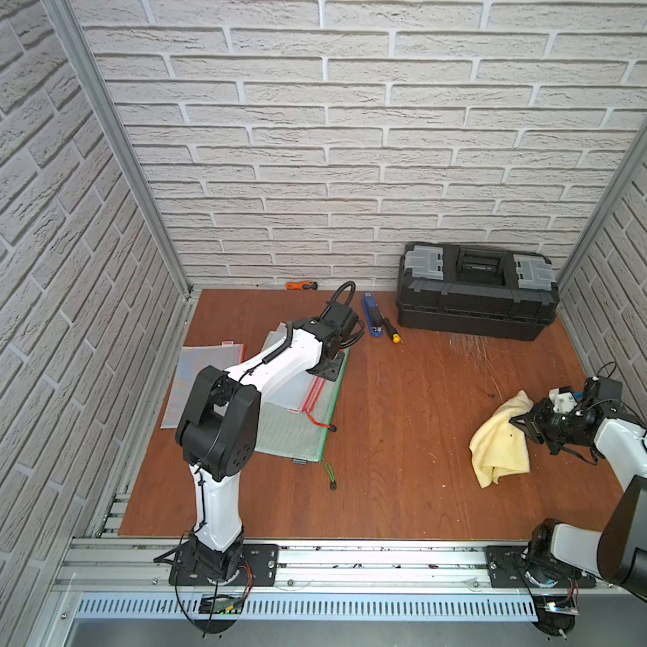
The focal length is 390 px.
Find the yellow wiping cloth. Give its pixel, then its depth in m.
(498, 449), 0.856 m
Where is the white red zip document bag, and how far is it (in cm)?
(300, 392), 99.4 cm
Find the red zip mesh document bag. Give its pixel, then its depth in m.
(191, 357), 1.085 m
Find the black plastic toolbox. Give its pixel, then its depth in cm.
(445, 289), 100.0 cm
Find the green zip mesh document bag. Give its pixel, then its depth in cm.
(296, 418), 95.5 cm
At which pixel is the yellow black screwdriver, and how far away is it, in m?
(395, 336), 1.085 m
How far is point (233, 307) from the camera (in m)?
1.184
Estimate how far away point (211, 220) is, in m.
1.084
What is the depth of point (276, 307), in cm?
119.1
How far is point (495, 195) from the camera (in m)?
1.024
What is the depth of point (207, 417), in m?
0.539
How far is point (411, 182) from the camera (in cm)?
99.6
